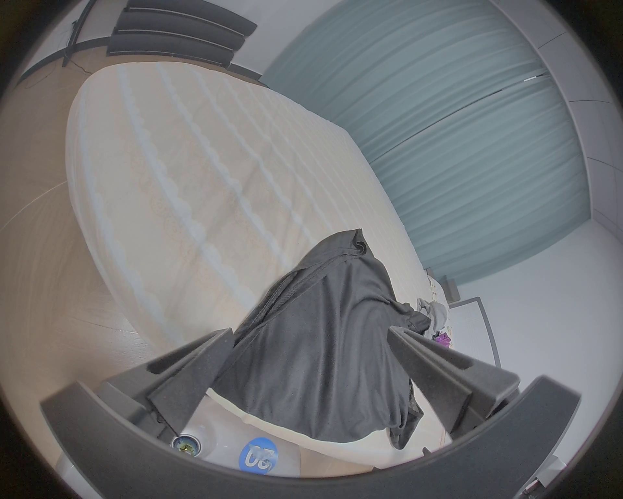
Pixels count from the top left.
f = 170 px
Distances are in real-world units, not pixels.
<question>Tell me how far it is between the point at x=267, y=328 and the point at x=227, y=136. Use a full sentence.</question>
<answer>The distance of the point at x=267, y=328 from the point at x=227, y=136 is about 281 mm.</answer>
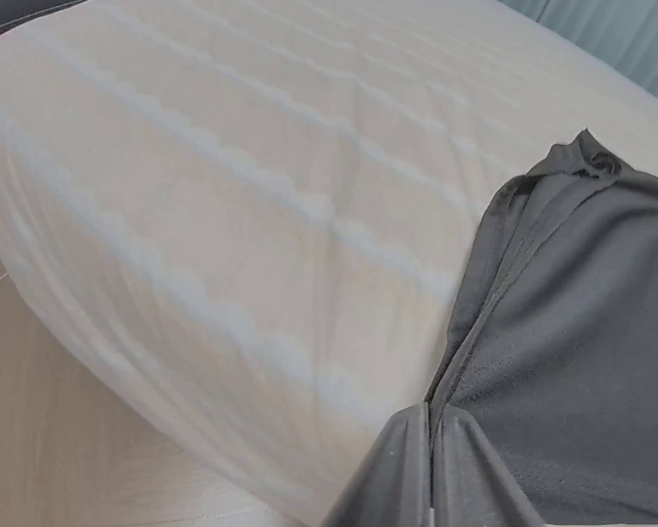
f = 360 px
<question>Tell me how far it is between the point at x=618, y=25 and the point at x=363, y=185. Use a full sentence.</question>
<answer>The distance of the point at x=618, y=25 from the point at x=363, y=185 is about 1653 mm.</answer>
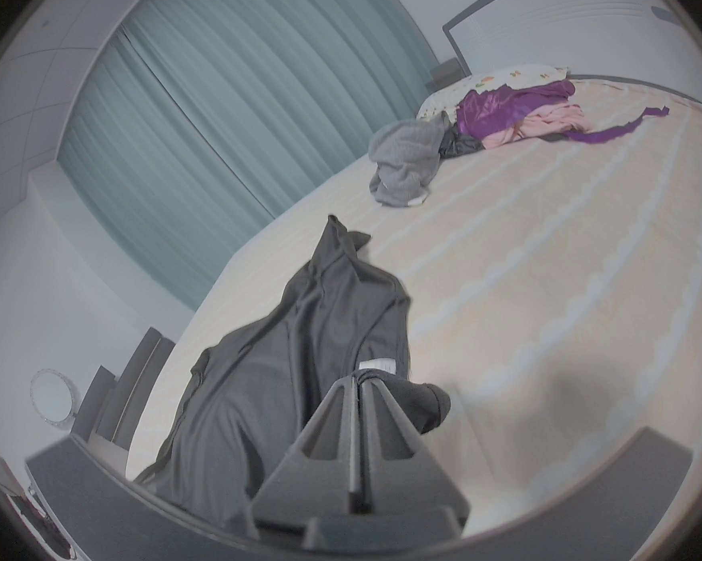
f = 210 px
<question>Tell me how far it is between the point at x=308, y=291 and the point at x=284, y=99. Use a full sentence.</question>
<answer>The distance of the point at x=308, y=291 from the point at x=284, y=99 is about 1466 mm.</answer>
